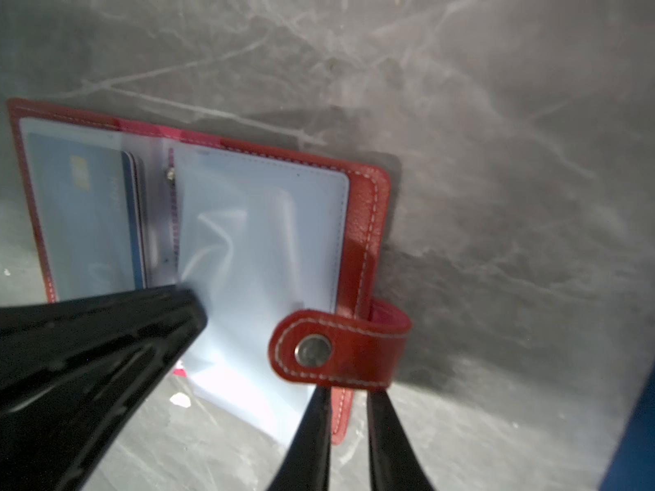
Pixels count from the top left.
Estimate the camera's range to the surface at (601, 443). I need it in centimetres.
8.3 centimetres.

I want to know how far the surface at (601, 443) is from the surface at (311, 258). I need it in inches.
4.3 inches.

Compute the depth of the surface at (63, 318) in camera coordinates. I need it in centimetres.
7.5 centimetres.

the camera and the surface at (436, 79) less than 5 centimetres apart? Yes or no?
No.

